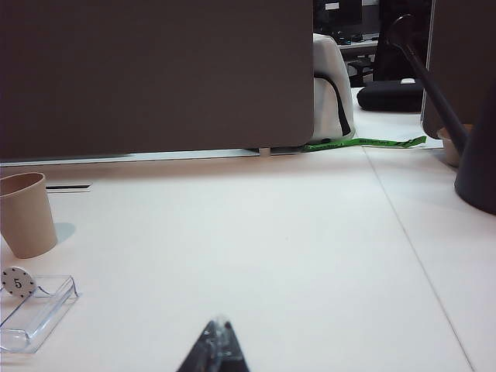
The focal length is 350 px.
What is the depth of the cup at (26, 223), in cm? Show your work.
True size ≈ 11.3 cm
Edges: (17, 174), (32, 256)
Apparent size = √((32 − 17)² + (256 − 174)²) = 83 px
Distance = focal length × true size / apparent size = 350 × 11.3 / 83 = 47.7 cm
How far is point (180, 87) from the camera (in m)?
0.674
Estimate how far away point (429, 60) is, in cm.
62.0
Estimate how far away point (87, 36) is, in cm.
65.2
